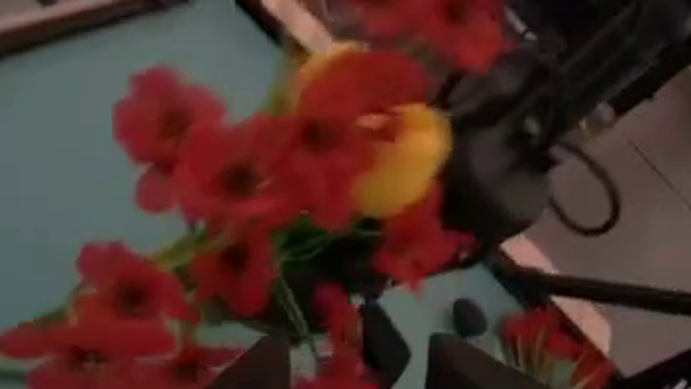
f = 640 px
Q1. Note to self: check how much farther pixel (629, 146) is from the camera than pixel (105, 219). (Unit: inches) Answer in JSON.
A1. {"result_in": 160.8}

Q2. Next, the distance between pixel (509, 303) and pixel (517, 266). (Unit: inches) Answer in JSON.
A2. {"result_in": 2.0}

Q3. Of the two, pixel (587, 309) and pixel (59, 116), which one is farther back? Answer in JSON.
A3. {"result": "pixel (587, 309)"}

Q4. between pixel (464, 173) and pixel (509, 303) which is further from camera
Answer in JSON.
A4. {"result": "pixel (509, 303)"}

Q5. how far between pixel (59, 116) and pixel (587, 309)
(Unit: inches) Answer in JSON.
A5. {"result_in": 28.8}

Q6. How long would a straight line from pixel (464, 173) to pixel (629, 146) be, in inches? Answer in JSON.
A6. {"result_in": 182.7}

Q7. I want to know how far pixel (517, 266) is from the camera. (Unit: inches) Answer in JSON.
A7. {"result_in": 32.5}

